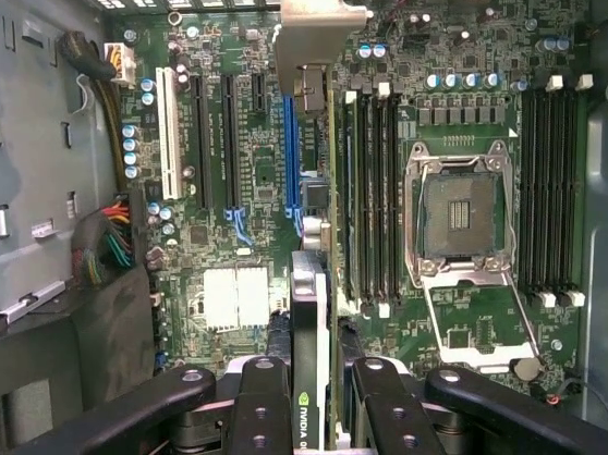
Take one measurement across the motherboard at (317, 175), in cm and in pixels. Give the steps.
Actual size ≈ 31.6 cm
Opposite edges: (126, 170), (583, 182)
Apparent size = √((583 - 126)² + (182 - 170)²) = 457 px
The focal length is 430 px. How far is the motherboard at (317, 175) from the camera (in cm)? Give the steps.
Distance from the camera = focal length · actual size / apparent size = 430 · 31.6 / 457 = 29.7 cm
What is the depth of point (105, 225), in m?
0.246
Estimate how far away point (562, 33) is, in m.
0.290
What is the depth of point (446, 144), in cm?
29.5
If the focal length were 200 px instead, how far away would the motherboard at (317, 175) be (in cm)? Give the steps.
Distance from the camera = focal length · actual size / apparent size = 200 · 31.6 / 457 = 13.8 cm
